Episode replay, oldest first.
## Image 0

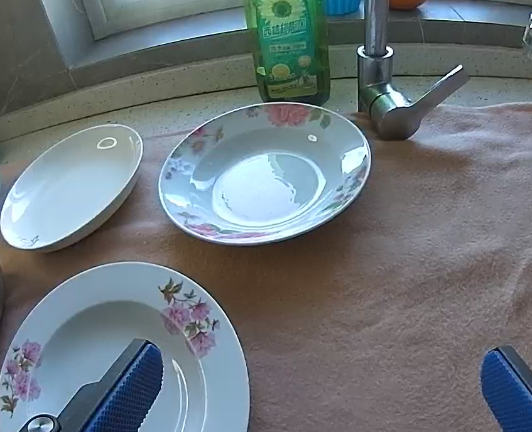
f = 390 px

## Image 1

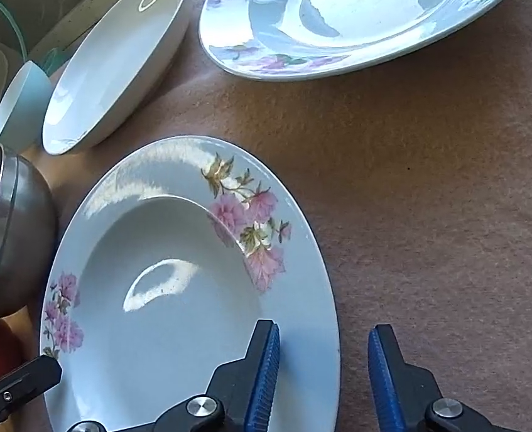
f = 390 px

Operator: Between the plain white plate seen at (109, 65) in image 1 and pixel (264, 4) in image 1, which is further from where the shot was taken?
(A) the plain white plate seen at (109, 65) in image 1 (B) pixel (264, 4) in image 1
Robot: A
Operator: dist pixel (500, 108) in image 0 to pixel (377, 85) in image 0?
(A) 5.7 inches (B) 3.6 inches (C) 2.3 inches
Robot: A
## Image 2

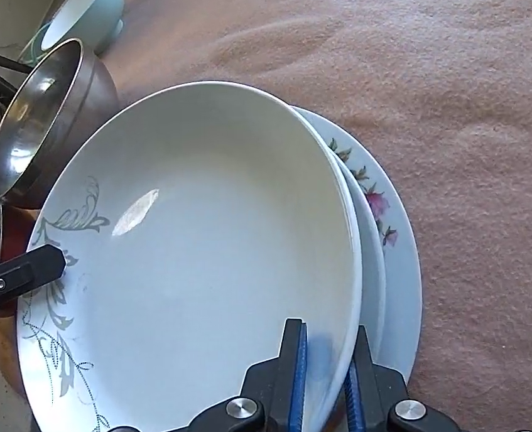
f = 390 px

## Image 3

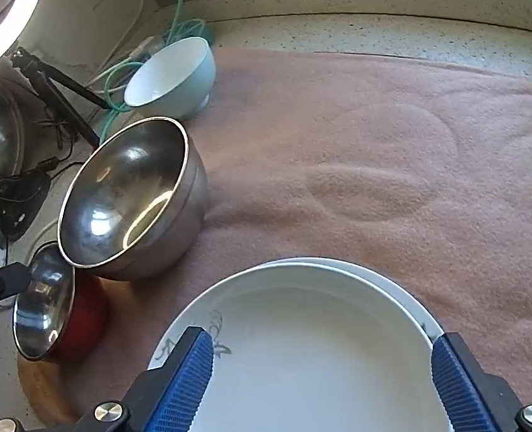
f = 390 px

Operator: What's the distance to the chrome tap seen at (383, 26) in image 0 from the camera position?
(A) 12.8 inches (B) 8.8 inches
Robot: A
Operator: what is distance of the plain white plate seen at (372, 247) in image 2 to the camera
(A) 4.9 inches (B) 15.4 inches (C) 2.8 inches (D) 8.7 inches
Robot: A
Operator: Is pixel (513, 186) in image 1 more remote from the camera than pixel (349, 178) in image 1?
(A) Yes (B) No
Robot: B
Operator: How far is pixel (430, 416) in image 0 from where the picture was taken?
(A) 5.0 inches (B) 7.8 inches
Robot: B
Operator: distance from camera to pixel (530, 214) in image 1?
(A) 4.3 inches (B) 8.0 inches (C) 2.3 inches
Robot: A
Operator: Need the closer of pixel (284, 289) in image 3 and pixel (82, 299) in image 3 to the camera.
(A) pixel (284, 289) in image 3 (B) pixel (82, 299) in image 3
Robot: A
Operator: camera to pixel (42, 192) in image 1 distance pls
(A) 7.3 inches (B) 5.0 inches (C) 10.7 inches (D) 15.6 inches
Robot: C
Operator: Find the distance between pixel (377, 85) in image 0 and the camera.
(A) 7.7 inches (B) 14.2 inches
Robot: B
